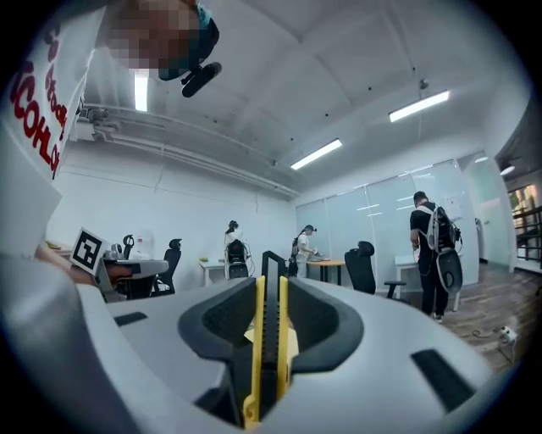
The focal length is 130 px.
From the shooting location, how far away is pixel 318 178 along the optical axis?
3502 millimetres

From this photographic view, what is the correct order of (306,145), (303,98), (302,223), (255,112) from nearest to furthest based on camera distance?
1. (303,98)
2. (255,112)
3. (306,145)
4. (302,223)

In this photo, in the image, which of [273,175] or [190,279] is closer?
[190,279]

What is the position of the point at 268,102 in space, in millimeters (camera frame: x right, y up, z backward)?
(-51, 2199, -2016)

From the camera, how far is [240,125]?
251.8cm

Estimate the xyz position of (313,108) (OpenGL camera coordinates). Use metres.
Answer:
(0.859, 2.173, -2.084)

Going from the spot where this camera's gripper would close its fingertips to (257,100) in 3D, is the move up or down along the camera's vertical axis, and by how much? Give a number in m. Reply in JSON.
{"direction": "up", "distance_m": 2.253}

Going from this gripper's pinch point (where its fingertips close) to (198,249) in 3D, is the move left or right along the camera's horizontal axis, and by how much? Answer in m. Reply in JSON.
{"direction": "left", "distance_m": 1.452}

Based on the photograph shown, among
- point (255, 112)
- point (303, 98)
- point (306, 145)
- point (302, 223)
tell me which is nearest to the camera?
point (303, 98)

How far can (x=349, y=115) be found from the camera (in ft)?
6.077

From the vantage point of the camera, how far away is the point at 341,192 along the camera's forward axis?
9.548ft

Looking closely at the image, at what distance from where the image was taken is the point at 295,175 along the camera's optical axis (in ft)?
12.683

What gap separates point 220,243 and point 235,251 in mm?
924

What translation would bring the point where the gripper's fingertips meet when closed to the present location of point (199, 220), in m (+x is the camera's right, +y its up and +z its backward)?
(-1.486, -0.069, -2.339)

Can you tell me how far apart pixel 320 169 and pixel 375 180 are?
1561 mm

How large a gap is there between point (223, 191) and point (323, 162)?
9.390ft

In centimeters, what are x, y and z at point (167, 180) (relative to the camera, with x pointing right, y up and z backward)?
(-213.8, 71.4, -215.1)

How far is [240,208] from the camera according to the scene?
3113 mm

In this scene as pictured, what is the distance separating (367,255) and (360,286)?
0.328 m

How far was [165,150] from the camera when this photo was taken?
1802mm

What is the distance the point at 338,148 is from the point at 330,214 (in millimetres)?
1793

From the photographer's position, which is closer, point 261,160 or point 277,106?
point 277,106

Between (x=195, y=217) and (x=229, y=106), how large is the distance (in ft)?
7.783

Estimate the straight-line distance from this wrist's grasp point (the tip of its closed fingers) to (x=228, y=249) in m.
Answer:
1.948

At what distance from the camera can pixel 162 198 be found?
204.2cm

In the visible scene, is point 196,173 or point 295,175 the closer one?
point 196,173

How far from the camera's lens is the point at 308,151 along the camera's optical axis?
3.116 m
